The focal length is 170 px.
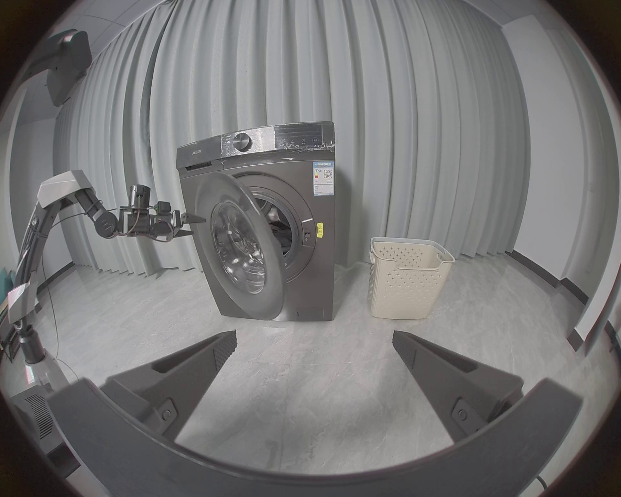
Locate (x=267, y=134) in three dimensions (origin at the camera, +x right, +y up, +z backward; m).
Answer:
(-0.136, 0.360, -0.459)

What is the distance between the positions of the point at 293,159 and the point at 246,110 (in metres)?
0.73

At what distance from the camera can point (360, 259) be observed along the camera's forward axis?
1.29 metres

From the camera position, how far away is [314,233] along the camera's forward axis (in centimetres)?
59.7

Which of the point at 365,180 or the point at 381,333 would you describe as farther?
the point at 365,180

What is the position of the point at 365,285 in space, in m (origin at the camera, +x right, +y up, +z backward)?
(0.355, -0.240, -1.053)

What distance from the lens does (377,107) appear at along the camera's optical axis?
2.664 ft

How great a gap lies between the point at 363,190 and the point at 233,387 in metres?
1.27

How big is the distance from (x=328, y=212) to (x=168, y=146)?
1.29 metres

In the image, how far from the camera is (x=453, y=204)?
103.3cm

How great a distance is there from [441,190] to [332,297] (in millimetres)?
1127

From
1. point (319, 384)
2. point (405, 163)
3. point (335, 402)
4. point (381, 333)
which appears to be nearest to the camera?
point (335, 402)

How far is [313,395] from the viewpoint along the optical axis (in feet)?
1.54

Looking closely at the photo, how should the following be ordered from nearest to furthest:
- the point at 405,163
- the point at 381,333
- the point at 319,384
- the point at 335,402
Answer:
the point at 335,402
the point at 319,384
the point at 381,333
the point at 405,163

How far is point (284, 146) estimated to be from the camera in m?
0.47

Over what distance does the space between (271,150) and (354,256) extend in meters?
0.96

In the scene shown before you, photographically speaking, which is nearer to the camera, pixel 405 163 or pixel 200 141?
pixel 200 141

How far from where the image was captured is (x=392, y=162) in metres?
0.97

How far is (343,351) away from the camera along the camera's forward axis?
2.091 ft

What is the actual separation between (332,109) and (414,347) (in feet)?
3.92

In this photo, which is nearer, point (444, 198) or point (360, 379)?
point (360, 379)

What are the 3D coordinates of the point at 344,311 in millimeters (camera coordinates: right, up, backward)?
(180, -338, -855)

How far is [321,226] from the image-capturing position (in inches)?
22.88
